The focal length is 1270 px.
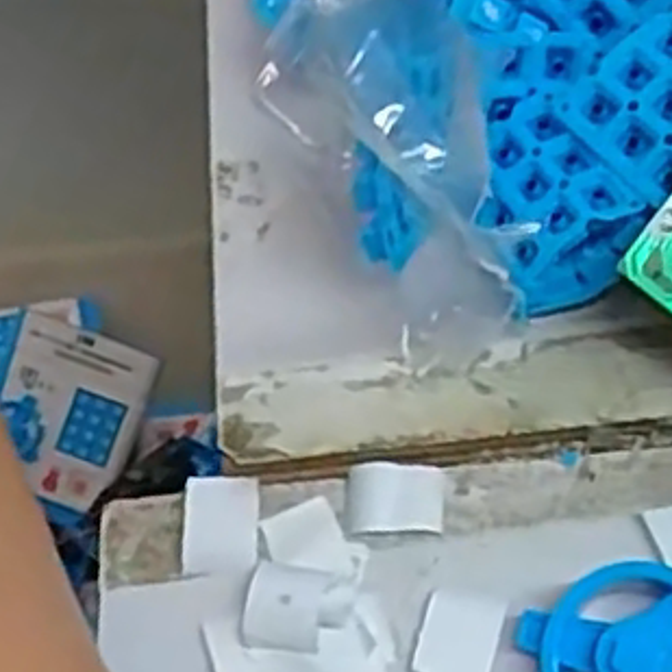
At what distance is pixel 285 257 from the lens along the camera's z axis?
1.292ft

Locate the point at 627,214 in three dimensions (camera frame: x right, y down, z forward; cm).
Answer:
(7.9, -3.3, 34.0)

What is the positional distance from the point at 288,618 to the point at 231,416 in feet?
0.201

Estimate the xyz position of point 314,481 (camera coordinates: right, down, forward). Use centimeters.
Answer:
(-0.6, 4.1, 35.9)

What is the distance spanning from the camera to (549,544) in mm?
341

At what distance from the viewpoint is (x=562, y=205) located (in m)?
0.344

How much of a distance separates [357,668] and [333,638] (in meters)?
0.010

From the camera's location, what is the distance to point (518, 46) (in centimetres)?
36.0

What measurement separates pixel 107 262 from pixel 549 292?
966mm

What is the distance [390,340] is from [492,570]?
2.90 inches

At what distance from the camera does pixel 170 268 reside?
1.269 metres

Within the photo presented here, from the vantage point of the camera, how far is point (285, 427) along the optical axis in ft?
1.165

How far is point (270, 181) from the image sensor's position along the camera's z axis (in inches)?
16.05

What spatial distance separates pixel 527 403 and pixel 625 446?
3.1 centimetres

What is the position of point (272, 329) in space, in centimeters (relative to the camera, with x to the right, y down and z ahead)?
(-1.8, -0.2, 37.9)

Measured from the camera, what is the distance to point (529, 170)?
0.355m

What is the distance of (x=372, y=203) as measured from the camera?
35.3 cm

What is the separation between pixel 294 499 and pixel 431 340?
6.0 cm
